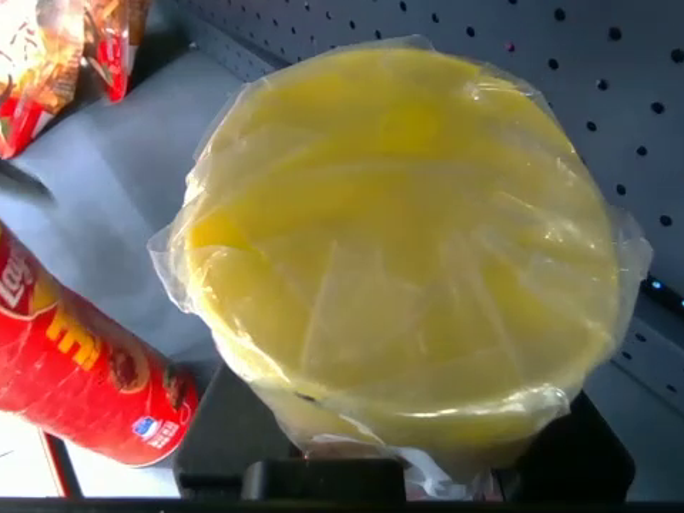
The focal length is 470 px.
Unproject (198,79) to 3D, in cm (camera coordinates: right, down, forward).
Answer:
(-16.3, -20.1, 52.3)

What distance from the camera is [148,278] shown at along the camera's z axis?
1.195ft

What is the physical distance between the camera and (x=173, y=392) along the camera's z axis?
27.1 cm

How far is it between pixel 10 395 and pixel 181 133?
13.34 inches

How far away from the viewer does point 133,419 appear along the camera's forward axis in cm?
24.2

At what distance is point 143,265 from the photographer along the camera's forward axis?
1.227 feet

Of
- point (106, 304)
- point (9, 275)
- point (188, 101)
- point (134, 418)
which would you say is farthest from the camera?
point (188, 101)

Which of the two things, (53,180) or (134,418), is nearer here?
(134,418)

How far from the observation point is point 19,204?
0.440 meters

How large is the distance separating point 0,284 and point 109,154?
0.342 meters

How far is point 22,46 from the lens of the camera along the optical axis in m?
0.478

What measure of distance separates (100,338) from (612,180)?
0.264 meters

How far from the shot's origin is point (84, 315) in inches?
8.46

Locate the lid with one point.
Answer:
(409, 242)

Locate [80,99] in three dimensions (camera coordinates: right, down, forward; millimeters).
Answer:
(-307, -185, 537)

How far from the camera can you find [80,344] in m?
0.207

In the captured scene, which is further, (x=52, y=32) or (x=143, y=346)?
(x=52, y=32)

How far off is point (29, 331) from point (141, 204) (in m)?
0.257
